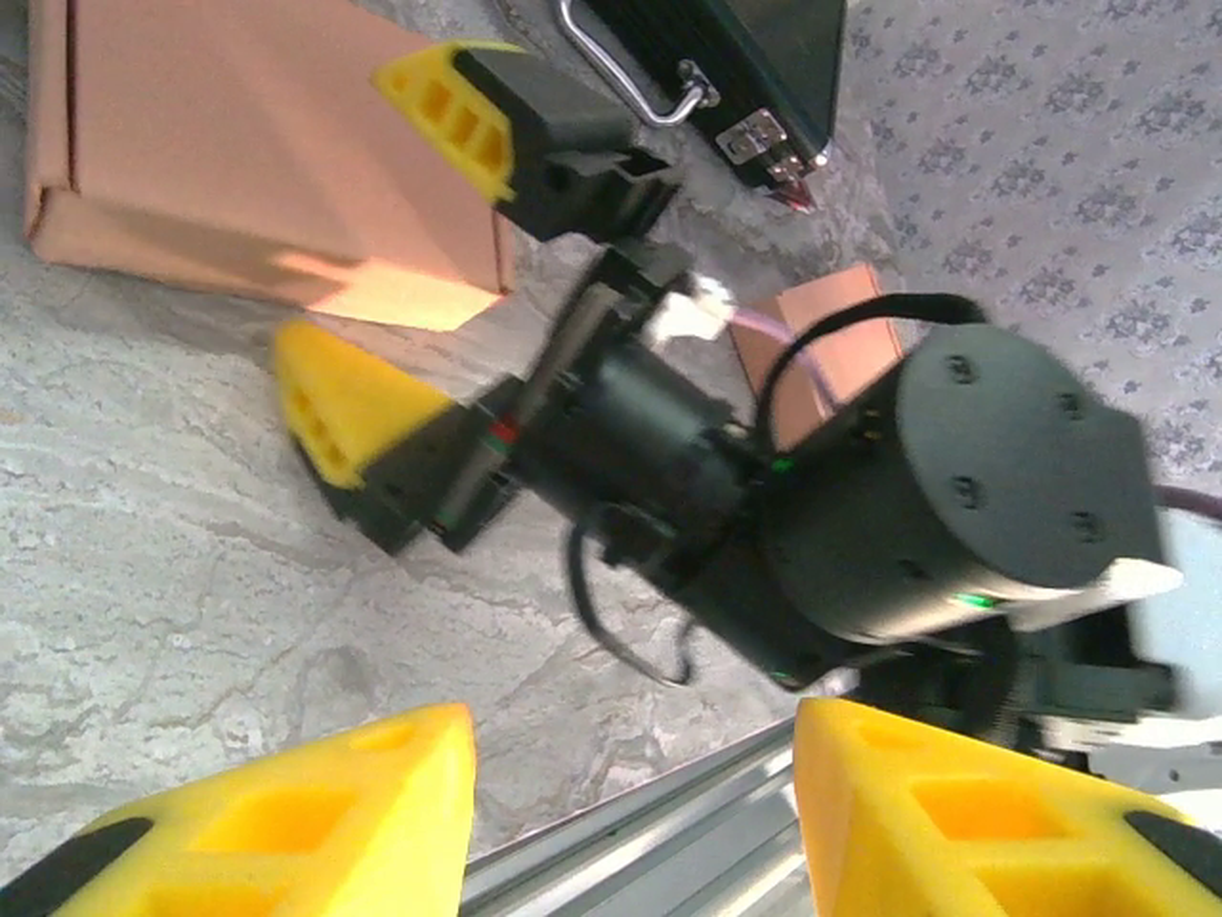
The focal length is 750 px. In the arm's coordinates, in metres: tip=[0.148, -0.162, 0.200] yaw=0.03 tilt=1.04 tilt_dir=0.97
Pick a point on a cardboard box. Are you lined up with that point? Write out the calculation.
Cardboard box: at (218, 148)
Where the gripper would land, going straight down: (173, 721)
Gap right in the picture ≈ -0.029 m, ignoring height (the point only appears right of the landing spot because of the viewpoint)
Gap up in the picture ≈ 0.164 m
Picture right, in the arm's axes = (cos(yaw), sin(yaw)) = (cos(0.03), sin(0.03)) = (1.000, 0.030)
Picture up, in the arm's axes = (-sin(yaw), cos(yaw)) = (-0.030, 1.000)
Move = gap right * picture right + gap up * picture up = -0.029 * (1.000, 0.030) + 0.164 * (-0.030, 1.000) = (-0.034, 0.163) m
New position = tip + move = (0.148, -0.162) + (-0.034, 0.163) = (0.114, 0.001) m
Distance to move = sqrt((-0.034)^2 + 0.163^2) = 0.167 m
Lined up (within 0.02 m)? 0.167 >= 0.02, so no
